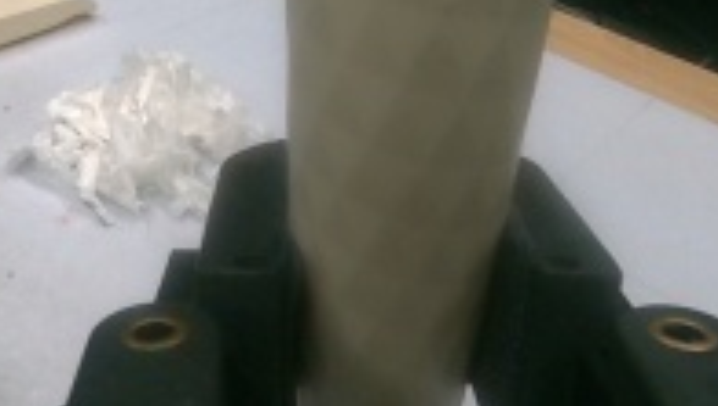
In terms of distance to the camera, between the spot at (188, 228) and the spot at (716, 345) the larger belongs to the spot at (188, 228).
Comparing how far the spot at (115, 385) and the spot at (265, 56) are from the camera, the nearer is the spot at (115, 385).
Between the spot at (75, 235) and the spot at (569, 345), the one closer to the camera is the spot at (569, 345).
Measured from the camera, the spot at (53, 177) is 35.6cm away.
